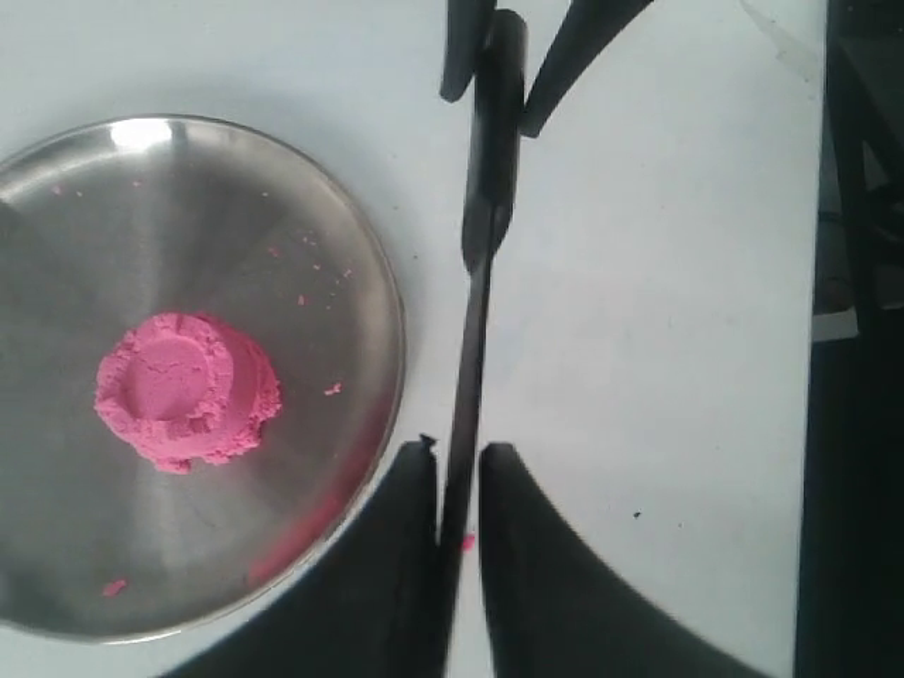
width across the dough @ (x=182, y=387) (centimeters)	8
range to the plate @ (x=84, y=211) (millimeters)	383
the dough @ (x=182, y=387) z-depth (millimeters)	322
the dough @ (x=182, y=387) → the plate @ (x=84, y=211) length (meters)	0.13
